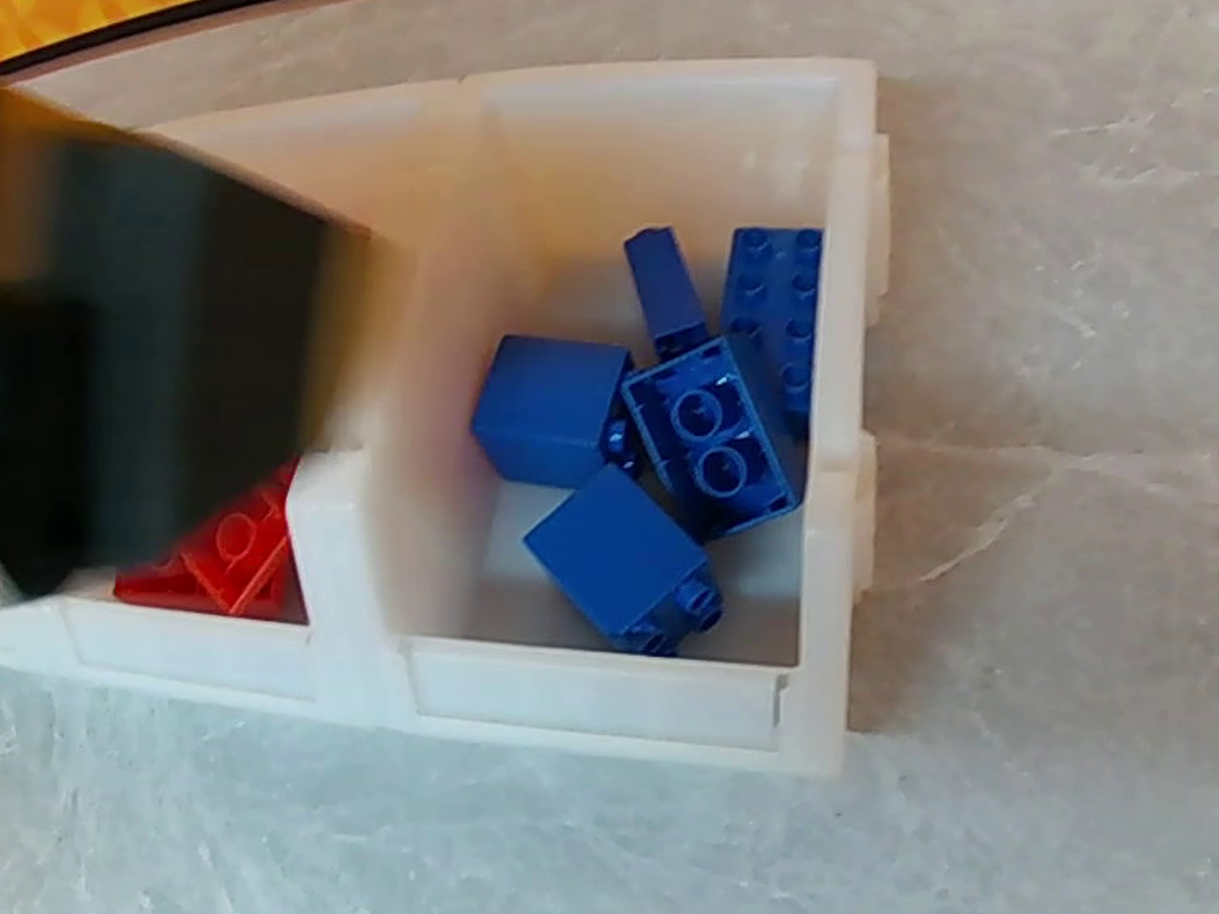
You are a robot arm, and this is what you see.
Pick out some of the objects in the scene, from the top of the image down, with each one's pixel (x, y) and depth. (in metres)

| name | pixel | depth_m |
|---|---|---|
| blue toy brick | [771, 288] | 0.317 |
| blue toy brick | [672, 308] | 0.303 |
| blue toy brick | [553, 412] | 0.295 |
| blue toy brick | [709, 422] | 0.293 |
| blue toy brick | [618, 557] | 0.273 |

